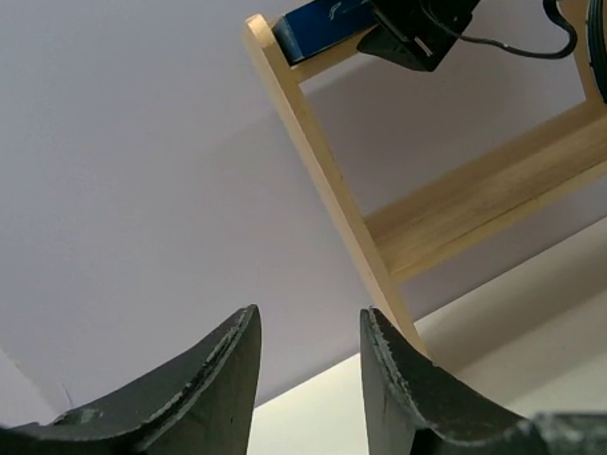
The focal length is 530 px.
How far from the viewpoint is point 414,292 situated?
2.628 feet

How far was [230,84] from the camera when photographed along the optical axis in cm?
69.3

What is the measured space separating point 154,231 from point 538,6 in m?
0.611

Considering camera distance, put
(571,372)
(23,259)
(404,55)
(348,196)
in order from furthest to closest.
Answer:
(23,259)
(571,372)
(348,196)
(404,55)

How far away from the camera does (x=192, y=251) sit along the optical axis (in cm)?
74.0

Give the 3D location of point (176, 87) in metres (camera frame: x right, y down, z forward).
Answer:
(-0.160, -0.177, 0.684)

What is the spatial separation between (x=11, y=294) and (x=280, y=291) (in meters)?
0.365

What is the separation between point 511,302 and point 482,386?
0.552 ft

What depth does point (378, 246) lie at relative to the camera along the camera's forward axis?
0.587 metres

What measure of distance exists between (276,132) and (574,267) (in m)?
0.468

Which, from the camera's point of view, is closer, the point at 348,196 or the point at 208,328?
the point at 348,196

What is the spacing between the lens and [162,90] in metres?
0.682

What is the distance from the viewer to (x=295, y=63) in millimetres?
448

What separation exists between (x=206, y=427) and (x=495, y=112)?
2.479ft

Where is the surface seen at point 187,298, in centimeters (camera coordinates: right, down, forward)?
(-16.5, 10.2, 75.7)

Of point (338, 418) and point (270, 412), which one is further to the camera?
point (270, 412)

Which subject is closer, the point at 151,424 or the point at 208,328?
the point at 151,424

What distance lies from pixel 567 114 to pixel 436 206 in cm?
23.9

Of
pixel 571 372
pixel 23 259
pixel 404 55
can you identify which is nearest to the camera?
pixel 404 55

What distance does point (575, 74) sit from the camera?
75.2 centimetres

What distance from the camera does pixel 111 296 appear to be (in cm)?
73.9

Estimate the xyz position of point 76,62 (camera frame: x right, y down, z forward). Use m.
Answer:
(-0.275, -0.200, 0.659)

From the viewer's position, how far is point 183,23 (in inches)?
26.24
